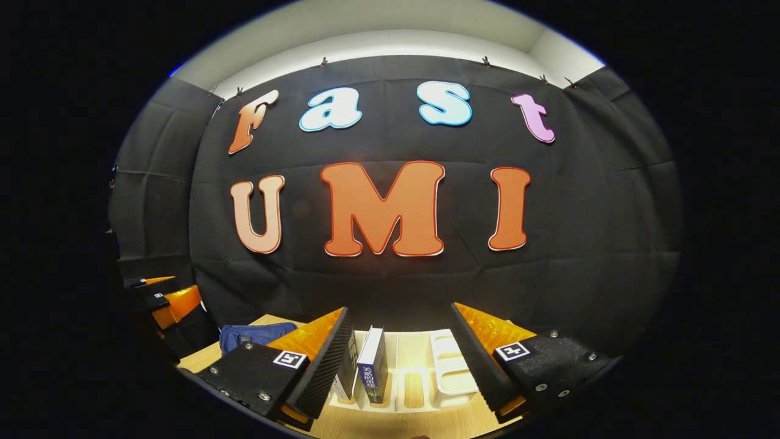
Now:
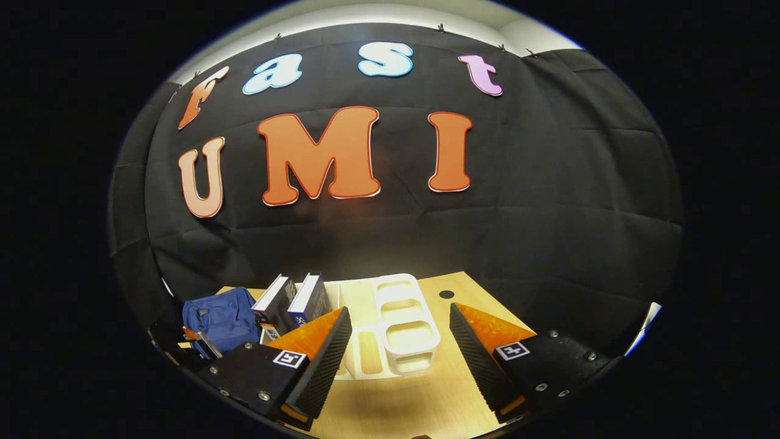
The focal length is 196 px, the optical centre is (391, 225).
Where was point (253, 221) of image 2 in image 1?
[311, 266]
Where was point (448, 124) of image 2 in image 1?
[509, 181]
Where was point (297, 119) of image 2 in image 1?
[362, 170]
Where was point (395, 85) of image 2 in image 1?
[457, 135]
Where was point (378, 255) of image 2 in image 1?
[433, 308]
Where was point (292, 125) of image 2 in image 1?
[358, 176]
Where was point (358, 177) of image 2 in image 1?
[422, 236]
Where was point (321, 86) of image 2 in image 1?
[384, 133]
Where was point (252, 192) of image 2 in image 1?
[313, 239]
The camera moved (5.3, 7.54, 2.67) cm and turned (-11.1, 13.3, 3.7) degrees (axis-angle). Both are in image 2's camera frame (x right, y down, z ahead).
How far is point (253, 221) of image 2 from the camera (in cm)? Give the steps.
In image 1: (311, 266)
Lens distortion: too large to triangulate
Estimated depth ≈ 50.3 cm
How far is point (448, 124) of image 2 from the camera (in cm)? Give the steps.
In image 1: (509, 181)
Lens distortion: too large to triangulate
Estimated depth ≈ 53.3 cm
